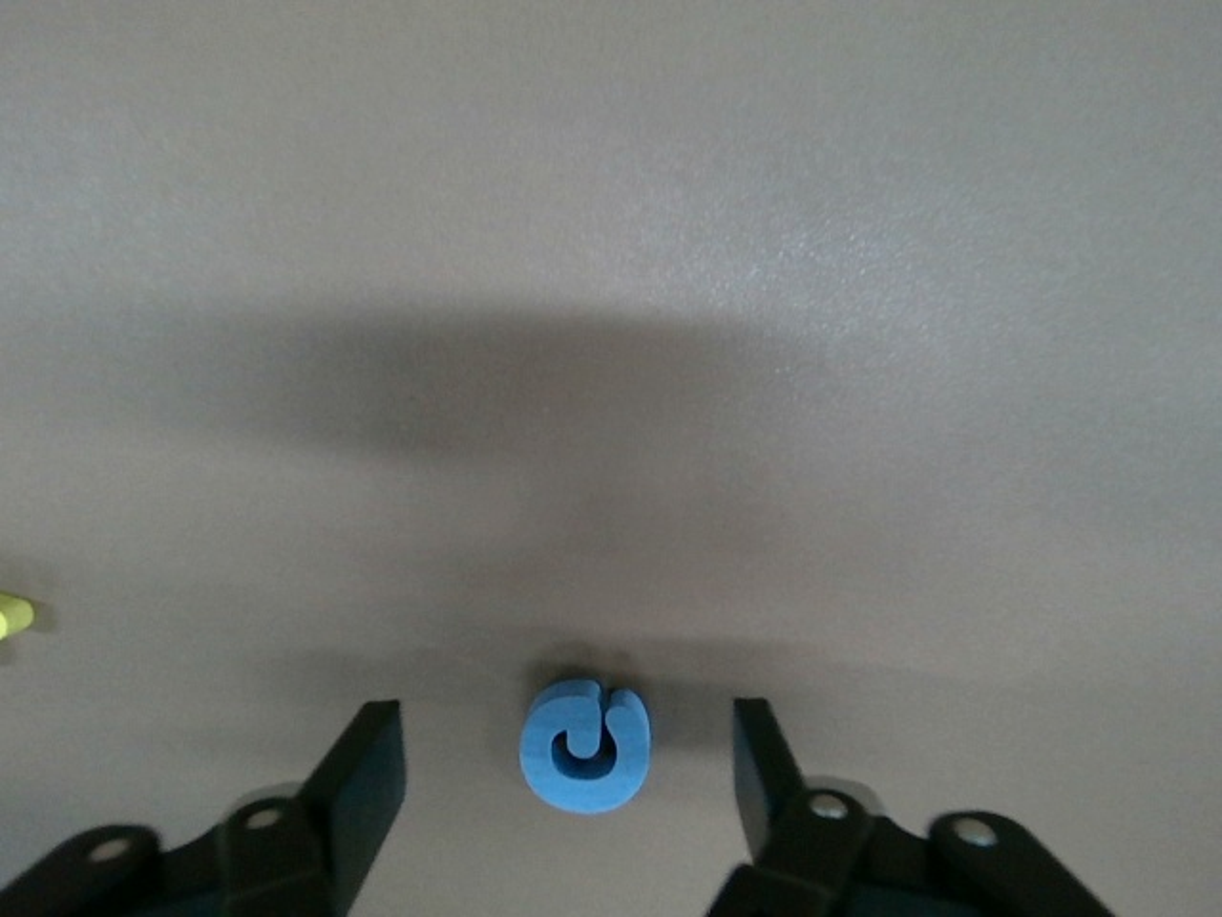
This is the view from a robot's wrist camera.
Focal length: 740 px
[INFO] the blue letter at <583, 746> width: 3.1 centimetres
